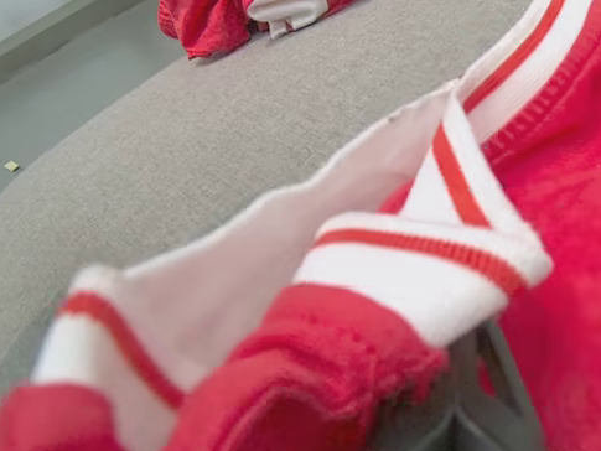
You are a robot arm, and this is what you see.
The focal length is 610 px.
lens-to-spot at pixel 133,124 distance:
40.3 cm
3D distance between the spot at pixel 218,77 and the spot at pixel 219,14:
4.4 cm
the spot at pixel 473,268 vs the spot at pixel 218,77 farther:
The spot at pixel 218,77
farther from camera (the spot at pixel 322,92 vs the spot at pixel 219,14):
The spot at pixel 219,14
